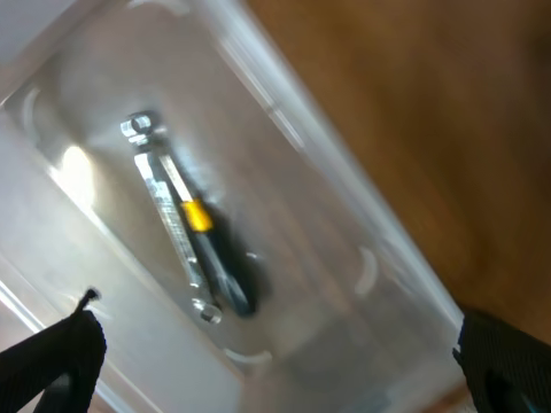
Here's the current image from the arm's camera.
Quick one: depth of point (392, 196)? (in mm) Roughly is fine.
286
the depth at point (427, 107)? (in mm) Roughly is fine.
271
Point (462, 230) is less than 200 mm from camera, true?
No.
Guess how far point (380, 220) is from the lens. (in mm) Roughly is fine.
290
